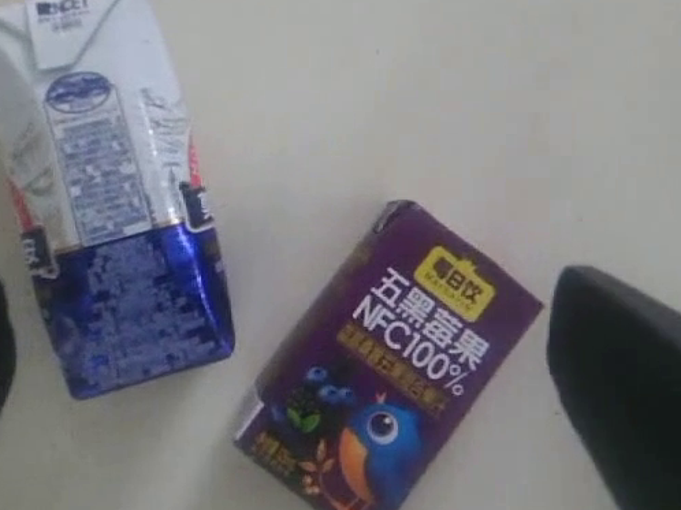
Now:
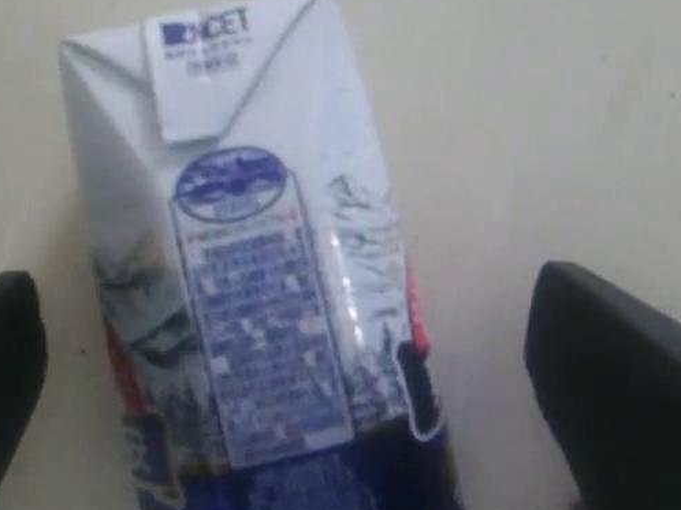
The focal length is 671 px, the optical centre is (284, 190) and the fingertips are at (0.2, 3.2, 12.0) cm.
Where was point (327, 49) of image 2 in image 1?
[135, 18]
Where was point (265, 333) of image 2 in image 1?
[100, 173]
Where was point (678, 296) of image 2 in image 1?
[378, 173]
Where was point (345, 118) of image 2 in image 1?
[147, 56]
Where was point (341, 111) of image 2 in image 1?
[144, 53]
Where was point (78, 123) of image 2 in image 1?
out of view
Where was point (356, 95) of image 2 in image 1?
[156, 44]
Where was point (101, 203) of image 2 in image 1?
[3, 106]
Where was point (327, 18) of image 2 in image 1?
[135, 0]
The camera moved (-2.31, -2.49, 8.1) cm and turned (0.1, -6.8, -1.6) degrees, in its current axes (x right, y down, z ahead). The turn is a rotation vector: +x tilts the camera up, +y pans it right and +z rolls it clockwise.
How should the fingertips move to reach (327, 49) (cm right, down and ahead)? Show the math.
Same point in image 1: (135, 18)
Lens distortion: small
Corrected for the turn = (135, 18) rotated by (-0.1, 6.8, 1.6) degrees = (222, 19)
Shift in x = 222 - 327 = -105 px
Pixels from centre = 222 - 284 = -62 px
Depth = (focal length * move right - pixels from centre * move ahead) / shift = (671 * (-2.31) - (-62) * 8.1) / (-105) = (-1550.01 - (-502.2)) / (-105) = -1047.81 / (-105) = 10.0 cm
Right of the camera = (x - centre x) * depth / focal length = (327 - 284) * 10.0 / 671 = 0.6 cm
Down from the camera = (y - centre y) * depth / focal length = (49 - 190) * 10.0 / 671 = -2.1 cm
Offset = (right, down, depth) - fingertips = (0.6, -2.1, 10.0) - (0.2, 3.2, 12.0) = (0.4, -5.3, -2.0) cm
Would closing now pinch that exact spot? no
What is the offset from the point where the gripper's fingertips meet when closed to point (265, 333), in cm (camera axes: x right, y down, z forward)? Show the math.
Same point in image 1: (100, 173)
Lens distortion: small
Corrected for the turn = (100, 173) rotated by (-0.1, 6.8, 1.6) degrees = (184, 171)
Shift in y = 171 - 333 = -162 px
Pixels from centre = 171 - 190 = -19 px
Depth = (focal length * move down - pixels from centre * move ahead) / shift = (671 * (-2.49) - (-19) * 8.1) / (-162) = (-1670.79 - (-153.9)) / (-162) = -1516.89 / (-162) = 9.4 cm
Right of the camera = (x - centre x) * depth / focal length = (265 - 284) * 9.4 / 671 = -0.3 cm
Down from the camera = (y - centre y) * depth / focal length = (333 - 190) * 9.4 / 671 = 2.0 cm
Offset = (right, down, depth) - fingertips = (-0.3, 2.0, 9.4) - (0.2, 3.2, 12.0) = (-0.5, -1.2, -2.6) cm
Would closing now pinch that exact spot? no
